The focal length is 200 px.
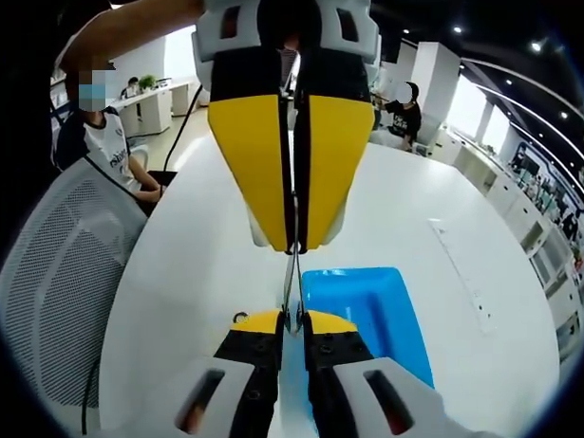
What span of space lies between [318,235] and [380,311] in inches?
8.57

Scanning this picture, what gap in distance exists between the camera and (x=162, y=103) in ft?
7.737

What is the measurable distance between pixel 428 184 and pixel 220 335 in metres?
0.670

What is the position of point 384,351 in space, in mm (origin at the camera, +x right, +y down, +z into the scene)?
(108, 156, 180)

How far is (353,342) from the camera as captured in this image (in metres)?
0.070

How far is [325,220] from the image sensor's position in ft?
0.202

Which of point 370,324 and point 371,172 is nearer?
point 370,324

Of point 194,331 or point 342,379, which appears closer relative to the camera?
point 342,379

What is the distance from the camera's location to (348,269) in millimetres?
208

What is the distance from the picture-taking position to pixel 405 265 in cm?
28.5

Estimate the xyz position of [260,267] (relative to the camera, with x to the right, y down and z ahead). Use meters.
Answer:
(-0.041, 0.064, 0.257)

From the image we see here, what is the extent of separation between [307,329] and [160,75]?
4955 mm

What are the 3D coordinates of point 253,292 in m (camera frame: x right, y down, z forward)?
(-0.047, 0.089, 0.229)

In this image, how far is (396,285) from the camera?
206 millimetres

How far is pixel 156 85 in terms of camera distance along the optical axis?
2.517 meters

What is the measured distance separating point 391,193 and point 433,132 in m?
2.103

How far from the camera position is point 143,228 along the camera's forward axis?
0.272 m

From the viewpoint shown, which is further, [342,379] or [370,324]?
[370,324]

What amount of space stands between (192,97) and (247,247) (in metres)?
4.333

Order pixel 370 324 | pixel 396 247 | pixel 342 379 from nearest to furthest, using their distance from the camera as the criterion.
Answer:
1. pixel 342 379
2. pixel 370 324
3. pixel 396 247

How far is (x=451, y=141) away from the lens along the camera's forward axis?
2.152 meters

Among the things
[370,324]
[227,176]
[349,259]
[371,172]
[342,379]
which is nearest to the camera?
[342,379]

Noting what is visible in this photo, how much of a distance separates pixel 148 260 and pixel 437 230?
1.798 feet
